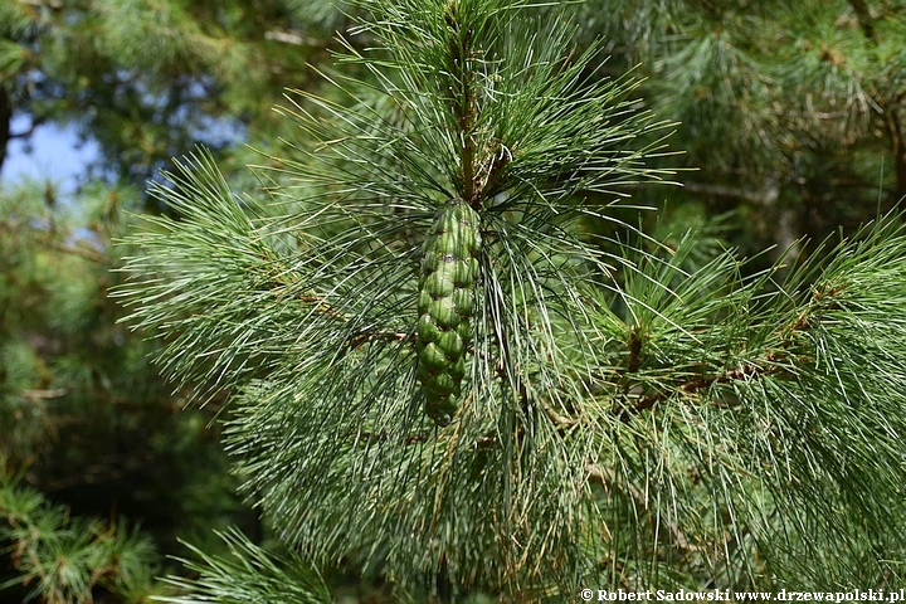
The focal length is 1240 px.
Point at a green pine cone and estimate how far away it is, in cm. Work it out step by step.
Location: (446, 307)
Edges: (438, 423), (456, 199)
Span in the image = √((456 - 438)² + (423 - 199)²) = 225 px
True span ≈ 12.7 cm
Distance from the camera = focal length · true span / span in the image = 1240 · 12.7 / 225 = 70.0 cm
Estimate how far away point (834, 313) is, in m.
0.75
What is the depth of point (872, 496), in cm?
77.1
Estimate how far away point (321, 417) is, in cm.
83.4
